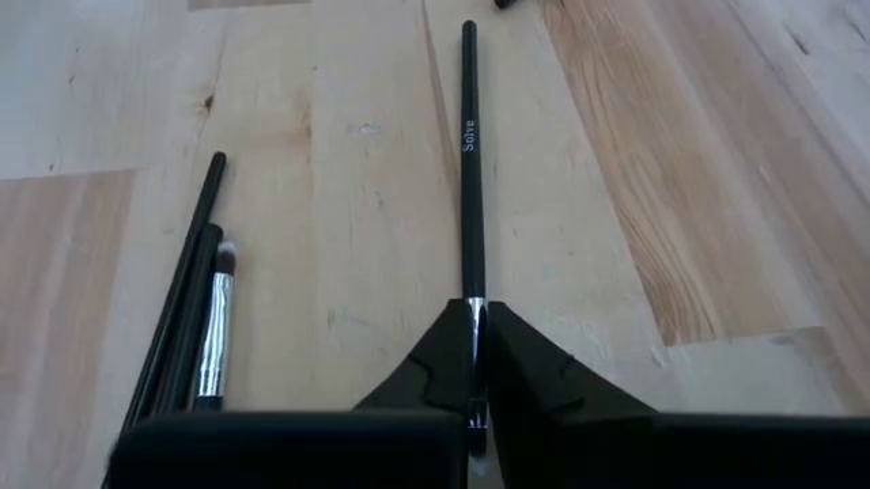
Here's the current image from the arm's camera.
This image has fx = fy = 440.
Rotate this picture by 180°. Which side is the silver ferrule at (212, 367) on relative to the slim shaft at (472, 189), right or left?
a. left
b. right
b. right

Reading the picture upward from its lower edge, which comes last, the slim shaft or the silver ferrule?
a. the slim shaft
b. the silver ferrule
a. the slim shaft

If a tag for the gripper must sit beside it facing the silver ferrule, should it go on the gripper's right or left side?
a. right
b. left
b. left

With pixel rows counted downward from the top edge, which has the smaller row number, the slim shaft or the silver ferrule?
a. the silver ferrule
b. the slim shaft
b. the slim shaft

